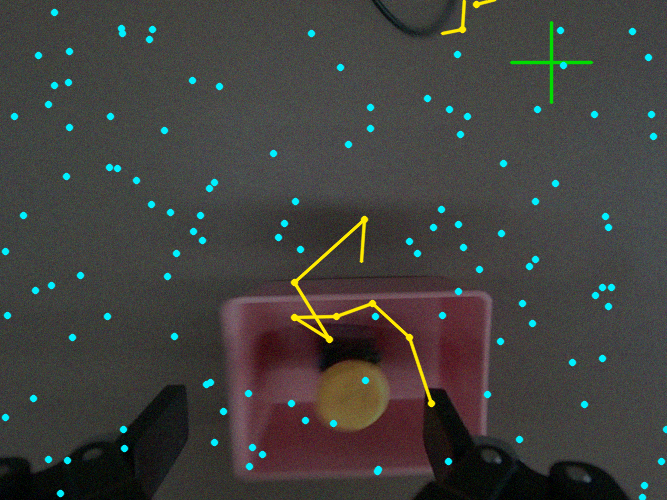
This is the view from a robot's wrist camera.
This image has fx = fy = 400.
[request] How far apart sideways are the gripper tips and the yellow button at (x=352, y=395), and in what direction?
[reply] Right 20 mm.
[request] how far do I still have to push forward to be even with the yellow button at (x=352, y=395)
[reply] 47 mm.
